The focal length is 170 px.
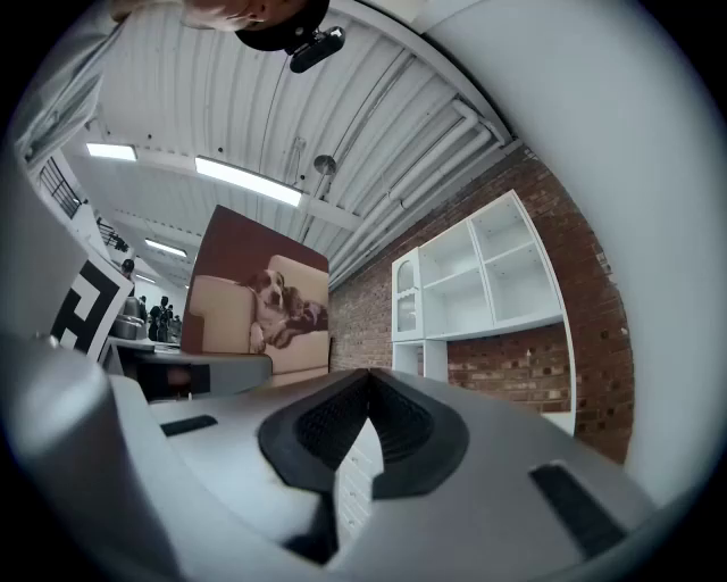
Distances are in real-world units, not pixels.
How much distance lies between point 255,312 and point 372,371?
11.2 centimetres

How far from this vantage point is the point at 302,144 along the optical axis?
1.35 meters

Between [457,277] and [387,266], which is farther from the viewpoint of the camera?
[387,266]

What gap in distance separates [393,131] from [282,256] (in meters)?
1.74

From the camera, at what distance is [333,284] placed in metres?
3.67

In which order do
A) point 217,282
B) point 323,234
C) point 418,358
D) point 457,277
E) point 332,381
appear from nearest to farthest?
1. point 332,381
2. point 217,282
3. point 457,277
4. point 418,358
5. point 323,234

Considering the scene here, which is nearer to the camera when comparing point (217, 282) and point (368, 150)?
point (217, 282)

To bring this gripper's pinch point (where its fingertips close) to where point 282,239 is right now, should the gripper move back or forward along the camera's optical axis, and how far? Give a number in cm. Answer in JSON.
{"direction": "forward", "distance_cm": 6.7}

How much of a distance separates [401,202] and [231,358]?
1.77 metres

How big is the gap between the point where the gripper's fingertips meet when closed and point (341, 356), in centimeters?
276.9

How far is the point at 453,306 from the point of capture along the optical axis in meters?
1.10

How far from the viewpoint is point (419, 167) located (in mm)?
1181

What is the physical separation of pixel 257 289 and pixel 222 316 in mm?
39

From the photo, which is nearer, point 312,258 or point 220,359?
point 220,359

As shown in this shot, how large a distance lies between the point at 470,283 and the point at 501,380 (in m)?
0.59

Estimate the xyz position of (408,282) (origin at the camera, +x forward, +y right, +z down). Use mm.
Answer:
(1207, 301, -25)

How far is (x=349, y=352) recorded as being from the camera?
2.41 m

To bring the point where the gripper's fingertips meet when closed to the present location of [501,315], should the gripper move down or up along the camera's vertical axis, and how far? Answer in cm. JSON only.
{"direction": "down", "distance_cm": 9.1}

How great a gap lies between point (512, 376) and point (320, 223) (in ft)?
8.79

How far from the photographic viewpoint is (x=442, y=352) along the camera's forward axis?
1.00 m

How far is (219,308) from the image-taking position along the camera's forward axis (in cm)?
11.2

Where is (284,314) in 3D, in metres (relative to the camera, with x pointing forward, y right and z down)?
(0.161, -0.082, 0.028)

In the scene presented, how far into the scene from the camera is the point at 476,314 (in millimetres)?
943

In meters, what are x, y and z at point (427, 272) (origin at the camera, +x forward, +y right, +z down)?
(1.163, 0.431, -0.096)

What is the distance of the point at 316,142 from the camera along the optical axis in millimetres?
1330

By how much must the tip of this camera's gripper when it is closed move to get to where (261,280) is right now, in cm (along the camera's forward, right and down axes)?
(4.0, -9.1, -5.8)

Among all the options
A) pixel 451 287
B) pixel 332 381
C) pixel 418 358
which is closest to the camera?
pixel 332 381
